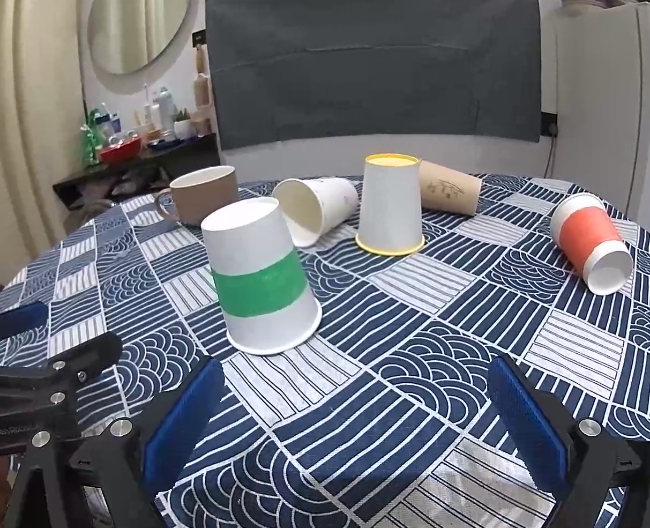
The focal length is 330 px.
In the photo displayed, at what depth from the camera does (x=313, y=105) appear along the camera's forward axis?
3.360ft

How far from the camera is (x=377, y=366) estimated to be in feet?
0.671

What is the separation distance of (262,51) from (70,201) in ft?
3.163

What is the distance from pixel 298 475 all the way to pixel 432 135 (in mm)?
1089

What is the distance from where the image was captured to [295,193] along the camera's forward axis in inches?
13.93

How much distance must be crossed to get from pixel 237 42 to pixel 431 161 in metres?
0.811

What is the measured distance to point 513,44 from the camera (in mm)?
794

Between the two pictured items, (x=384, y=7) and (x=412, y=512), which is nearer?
(x=412, y=512)

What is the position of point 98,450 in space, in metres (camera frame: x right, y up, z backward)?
(-0.056, -0.044, -0.056)

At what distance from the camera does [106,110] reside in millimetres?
1078

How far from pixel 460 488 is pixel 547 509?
49 millimetres

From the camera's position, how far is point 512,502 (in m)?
0.108

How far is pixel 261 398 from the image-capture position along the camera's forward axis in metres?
0.190

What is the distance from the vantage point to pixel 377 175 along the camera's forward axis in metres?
0.305

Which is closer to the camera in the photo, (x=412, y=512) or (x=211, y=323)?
(x=412, y=512)

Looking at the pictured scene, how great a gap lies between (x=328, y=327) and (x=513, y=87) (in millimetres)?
1100

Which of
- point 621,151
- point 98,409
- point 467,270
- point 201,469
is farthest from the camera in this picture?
point 621,151

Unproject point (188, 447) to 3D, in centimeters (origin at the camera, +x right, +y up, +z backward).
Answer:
(-4.2, -5.4, -8.1)

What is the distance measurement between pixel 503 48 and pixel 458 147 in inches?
16.05

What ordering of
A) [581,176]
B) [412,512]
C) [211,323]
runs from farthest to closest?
[581,176], [211,323], [412,512]

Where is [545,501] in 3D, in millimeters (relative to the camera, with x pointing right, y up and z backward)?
(105, -117, -101)

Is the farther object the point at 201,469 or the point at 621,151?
the point at 621,151

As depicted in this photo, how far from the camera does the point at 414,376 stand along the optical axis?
19.4 centimetres
